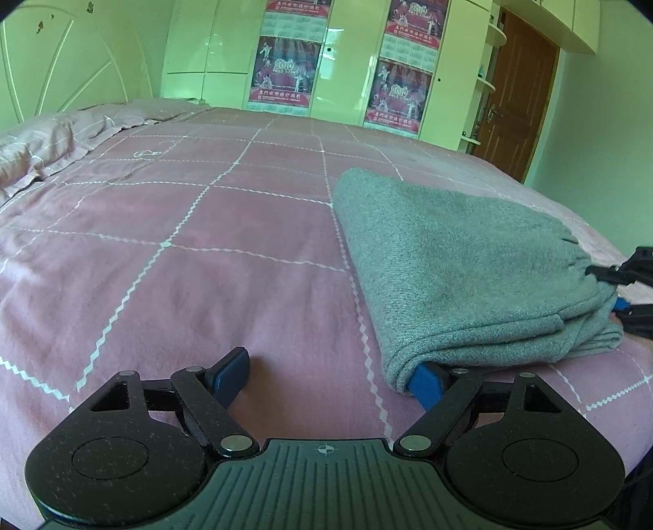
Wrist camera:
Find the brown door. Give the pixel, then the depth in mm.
[518, 102], 2038 millimeters
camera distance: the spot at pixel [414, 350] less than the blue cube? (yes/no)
No blue cube in view, so I can't say.
